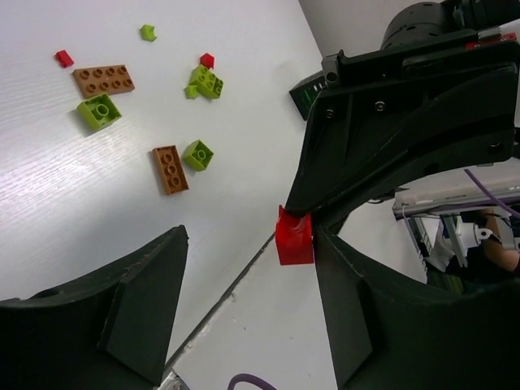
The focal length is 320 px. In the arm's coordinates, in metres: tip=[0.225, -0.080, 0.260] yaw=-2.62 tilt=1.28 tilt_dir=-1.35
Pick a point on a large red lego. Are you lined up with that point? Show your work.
Large red lego: pixel (293, 236)
Where the gripper would land if it went straight down: (79, 265)
Error right in the picture ≈ 0.011 m
Error up in the picture ≈ -0.002 m
Picture right, in the arm's axes = (cos(yaw), sin(yaw)) = (cos(-2.62), sin(-2.62)) = (-0.867, -0.498)
Picture up, in the arm's axes = (-sin(yaw), cos(yaw)) = (0.498, -0.867)
Move = error right × picture right + error up × picture up = 0.011 × (-0.867, -0.498) + (-0.002) × (0.498, -0.867) = (-0.011, -0.004) m
Target = tip + move = (0.225, -0.080) + (-0.011, -0.004) = (0.214, -0.084) m
Length of the move = √((-0.011)² + (-0.004)²) = 0.012 m
Lined up (within 0.02 m)? 0.012 < 0.02, so yes
